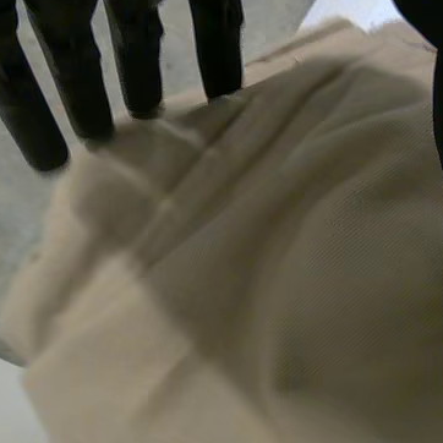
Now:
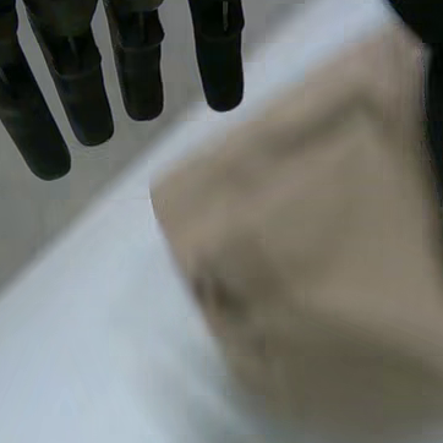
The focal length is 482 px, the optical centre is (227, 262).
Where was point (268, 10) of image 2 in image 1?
out of view
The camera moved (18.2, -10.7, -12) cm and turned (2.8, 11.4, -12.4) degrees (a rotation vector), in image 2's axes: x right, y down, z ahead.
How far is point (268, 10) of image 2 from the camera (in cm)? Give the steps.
Match in image 1: out of view, so can't triangulate
Depth ≈ 77.5 cm
